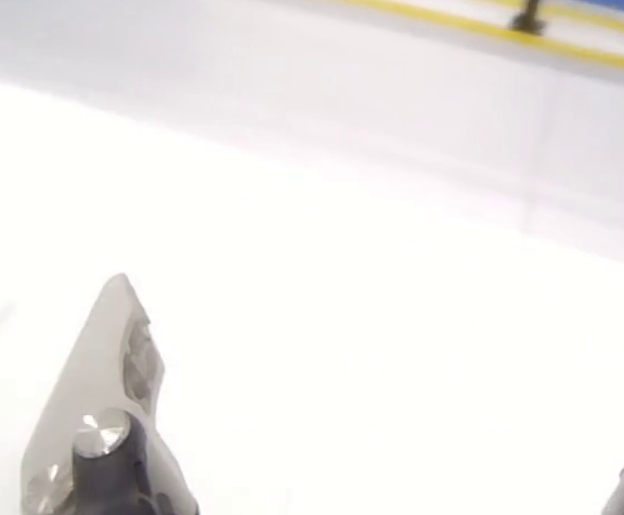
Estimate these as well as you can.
Order the point at [529, 116] and the point at [139, 85] by distance to the camera: which is closest?
point at [529, 116]
Is it the case that the point at [513, 39] is closer to the camera than the point at [283, 489]? Reply YES or NO.
NO
Depth estimate for the point at [326, 408], please. Give it in feet. Just the number.
1.2
